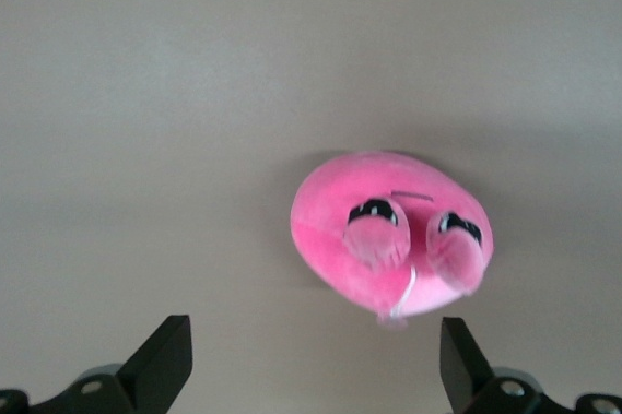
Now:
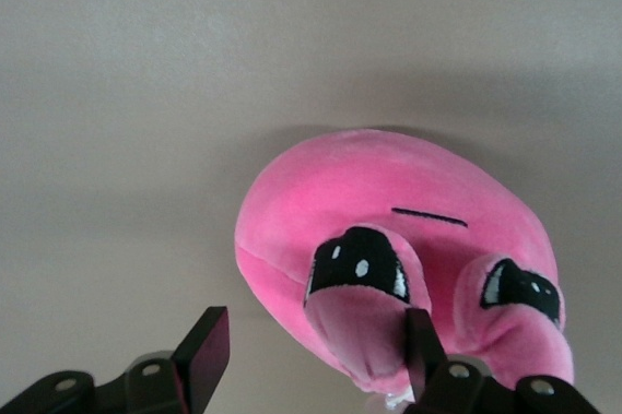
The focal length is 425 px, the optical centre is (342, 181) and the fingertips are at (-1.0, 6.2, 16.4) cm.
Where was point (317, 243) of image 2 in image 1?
[349, 210]
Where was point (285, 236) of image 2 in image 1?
[329, 211]
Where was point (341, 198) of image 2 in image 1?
[362, 187]
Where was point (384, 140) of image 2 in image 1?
[384, 156]
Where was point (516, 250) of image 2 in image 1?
[460, 212]
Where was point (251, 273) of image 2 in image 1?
[305, 240]
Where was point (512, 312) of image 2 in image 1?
[452, 230]
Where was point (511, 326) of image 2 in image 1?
[451, 236]
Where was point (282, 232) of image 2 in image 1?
[327, 208]
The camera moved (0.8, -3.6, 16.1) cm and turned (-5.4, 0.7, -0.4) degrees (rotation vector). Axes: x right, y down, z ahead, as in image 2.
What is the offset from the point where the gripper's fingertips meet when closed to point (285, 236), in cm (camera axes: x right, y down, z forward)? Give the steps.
In image 1: (329, 211)
Lens distortion: small
Corrected for the turn = (329, 211) rotated by (5.4, -0.7, 0.4) degrees = (324, 171)
Disparity in y = 171 − 236 = -65 px
Pixels from centre = 171 − 181 = -10 px
Depth = (focal length × move down − pixels from centre × move ahead) / disparity = (425 × (-3.6) − (-10) × 16.1) / (-65) = (-1530 − (-161)) / (-65) = -1369 / (-65) = 21.1 cm
Right of the camera = (x − centre x) × depth / focal length = (285 − 342) × 21.1 / 425 = -2.8 cm
Down from the camera = (y − centre y) × depth / focal length = (236 − 181) × 21.1 / 425 = 2.7 cm
From the fingertips = (right, down, depth) − fingertips = (-2.8, 2.7, 21.1) − (-1.0, 6.2, 16.4) = (-1.8, -3.5, 4.7) cm
Between the fingers? no
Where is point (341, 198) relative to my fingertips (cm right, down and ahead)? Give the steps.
In image 1: (362, 187)
Lens distortion: small
Corrected for the turn = (362, 187) rotated by (5.4, -0.7, 0.4) degrees = (357, 147)
Disparity in y = 147 − 198 = -51 px
Pixels from centre = 147 − 181 = -34 px
Depth = (focal length × move down − pixels from centre × move ahead) / disparity = (425 × (-3.6) − (-34) × 16.1) / (-51) = (-1530 − (-547.4)) / (-51) = -982.6 / (-51) = 19.3 cm
Right of the camera = (x − centre x) × depth / focal length = (341 − 342) × 19.3 / 425 = 0.0 cm
Down from the camera = (y − centre y) × depth / focal length = (198 − 181) × 19.3 / 425 = 0.8 cm
From the fingertips = (right, down, depth) − fingertips = (0.0, 0.8, 19.3) − (-1.0, 6.2, 16.4) = (1.0, -5.4, 2.9) cm
Between the fingers? no
